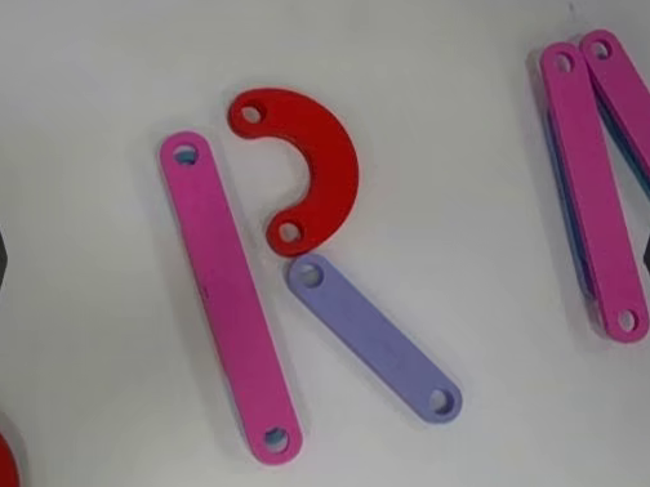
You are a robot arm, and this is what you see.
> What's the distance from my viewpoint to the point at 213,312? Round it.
31 cm
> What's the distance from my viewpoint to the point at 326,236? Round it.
33 cm
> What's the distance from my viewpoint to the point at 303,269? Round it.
33 cm
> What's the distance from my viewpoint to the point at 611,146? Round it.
37 cm
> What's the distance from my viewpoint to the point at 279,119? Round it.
34 cm
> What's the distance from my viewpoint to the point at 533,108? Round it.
37 cm
